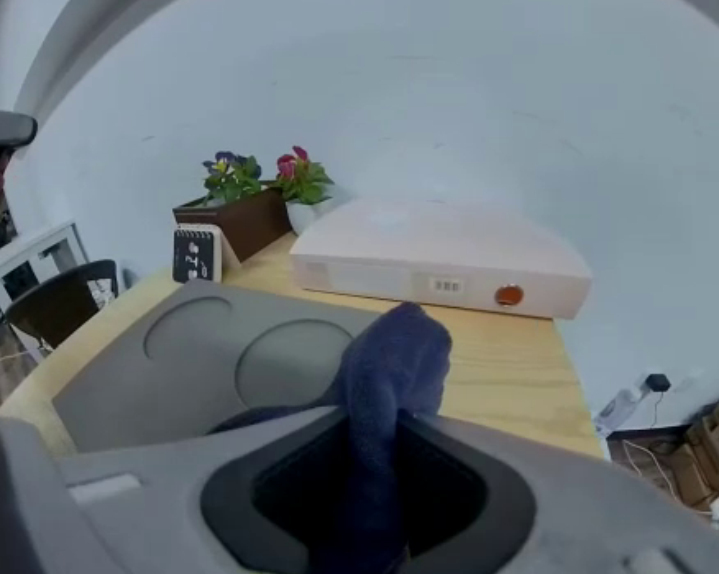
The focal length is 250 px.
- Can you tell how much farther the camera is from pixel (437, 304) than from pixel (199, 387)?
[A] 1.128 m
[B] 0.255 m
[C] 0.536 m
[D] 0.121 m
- D
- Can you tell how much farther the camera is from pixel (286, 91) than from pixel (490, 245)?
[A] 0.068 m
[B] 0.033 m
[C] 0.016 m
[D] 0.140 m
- D
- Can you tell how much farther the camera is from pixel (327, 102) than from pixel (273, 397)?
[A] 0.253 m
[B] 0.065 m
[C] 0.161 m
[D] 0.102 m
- A
